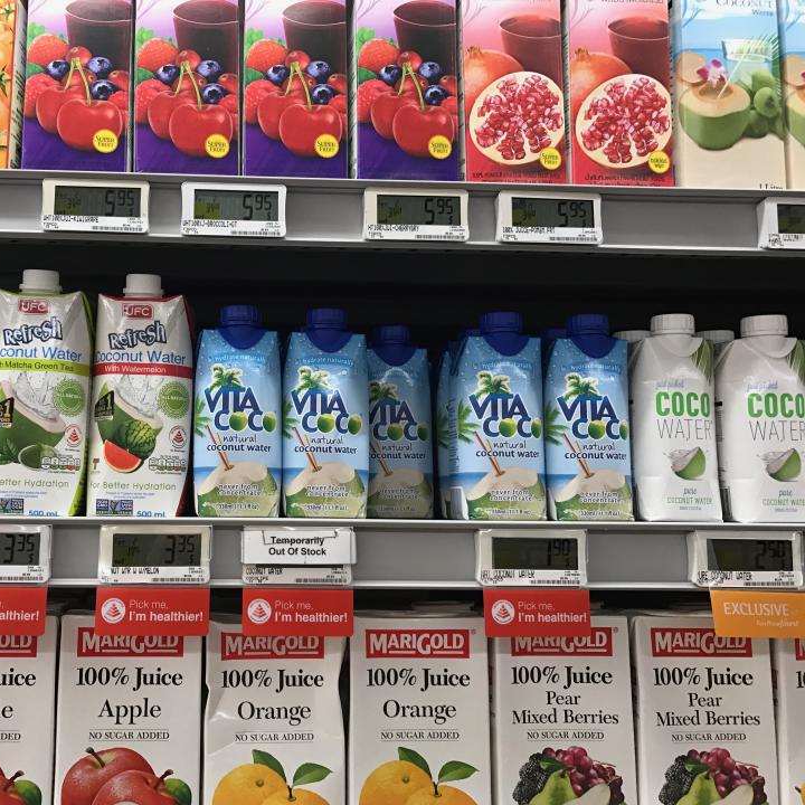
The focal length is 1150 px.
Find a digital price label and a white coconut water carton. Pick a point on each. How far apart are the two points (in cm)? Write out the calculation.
Digital price label: at (95, 206), depth ≈ 83.1 cm
White coconut water carton: at (36, 401), depth ≈ 87.1 cm
Gap across the image ≈ 15.0 cm
Depth gap = 87.1 - 83.1 = 4.0 cm
Total distance = √(gap across the image² + depth gap²) = √(15.0² + 4.0²) = 15.5 cm
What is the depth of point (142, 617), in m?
0.80
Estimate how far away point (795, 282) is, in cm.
106.5
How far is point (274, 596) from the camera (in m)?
0.81
